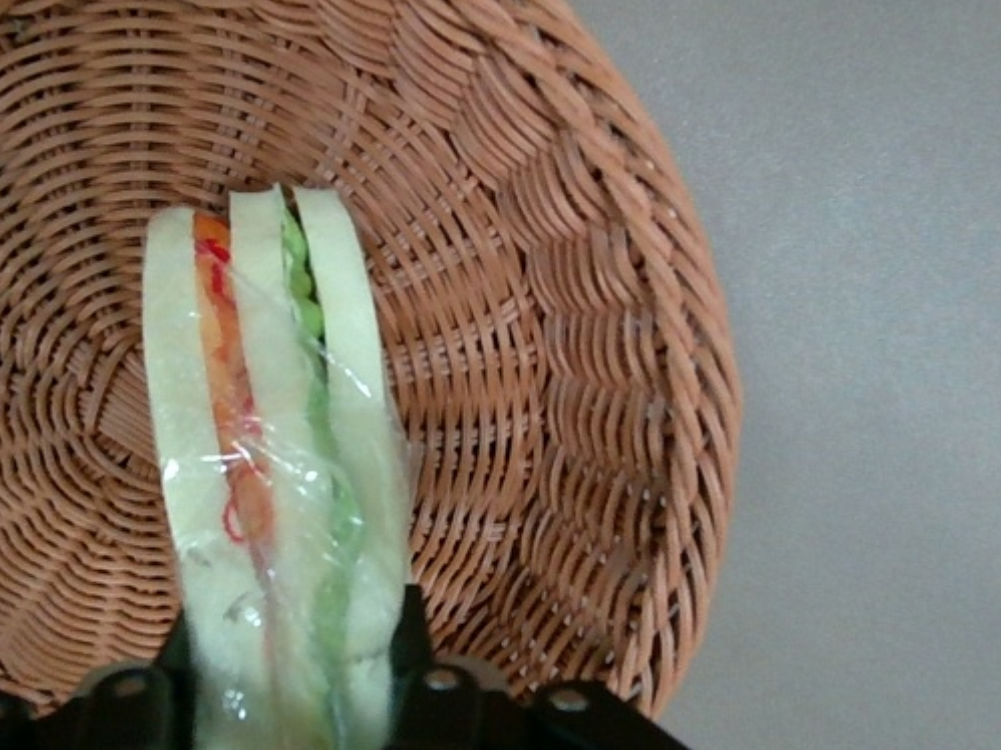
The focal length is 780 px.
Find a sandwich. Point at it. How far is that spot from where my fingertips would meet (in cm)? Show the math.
Where the fingertips would meet: at (352, 563), depth ≈ 16.3 cm
Sandwich: at (275, 466), depth ≈ 15.2 cm
Ahead = object depth - fingertip depth = 15.2 - 16.3 = -1.1 cm
Right of the fingertips ≈ -1.4 cm
Down from the fingertips ≈ -2.3 cm
Total distance = √(ahead² + right² + down²) = √((-1.1)² + (-1.4)² + (-2.3)²) = 2.9 cm
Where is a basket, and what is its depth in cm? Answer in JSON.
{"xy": [566, 225], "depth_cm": 17.9}
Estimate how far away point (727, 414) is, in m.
0.167
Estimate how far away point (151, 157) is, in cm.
20.3
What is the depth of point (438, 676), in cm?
11.3
